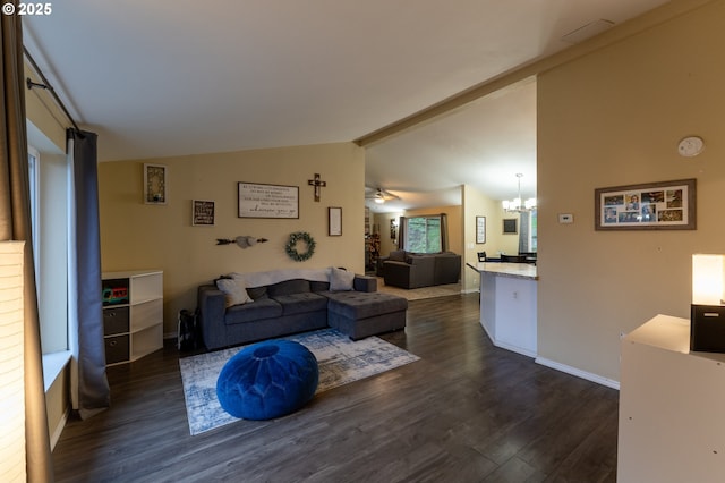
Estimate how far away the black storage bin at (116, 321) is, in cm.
328.1
